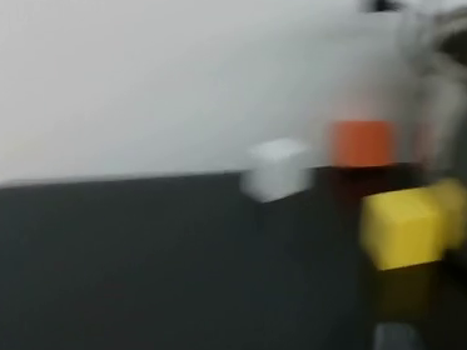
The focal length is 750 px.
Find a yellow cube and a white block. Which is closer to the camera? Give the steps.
Yellow cube: at (403, 221), depth: about 48.7 cm
White block: at (278, 174), depth: about 57.0 cm
Compare the depths: 48.7 < 57.0
Answer: yellow cube
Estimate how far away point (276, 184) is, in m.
0.573
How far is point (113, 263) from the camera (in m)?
0.490
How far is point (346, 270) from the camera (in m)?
0.494
